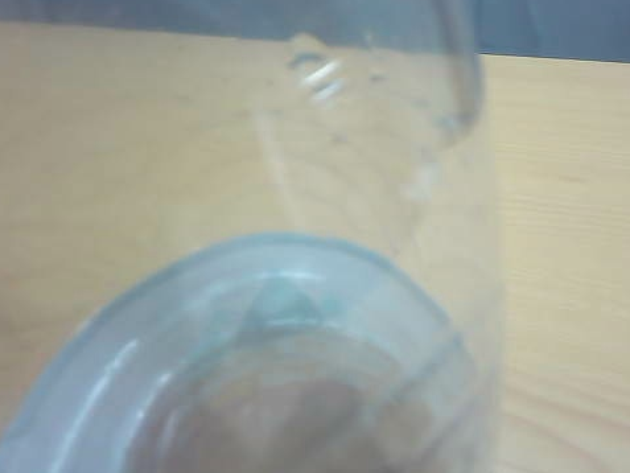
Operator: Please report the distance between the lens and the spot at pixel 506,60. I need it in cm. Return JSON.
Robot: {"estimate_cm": 48.5}
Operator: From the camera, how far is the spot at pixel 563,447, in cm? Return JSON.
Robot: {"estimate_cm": 20.1}
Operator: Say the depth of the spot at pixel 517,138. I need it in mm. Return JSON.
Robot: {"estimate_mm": 379}
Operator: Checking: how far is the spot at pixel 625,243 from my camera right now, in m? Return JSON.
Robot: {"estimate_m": 0.282}
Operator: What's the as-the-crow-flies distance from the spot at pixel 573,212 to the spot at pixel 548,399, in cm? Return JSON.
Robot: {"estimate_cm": 12.6}
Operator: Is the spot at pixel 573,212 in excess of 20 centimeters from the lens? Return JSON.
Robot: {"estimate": true}
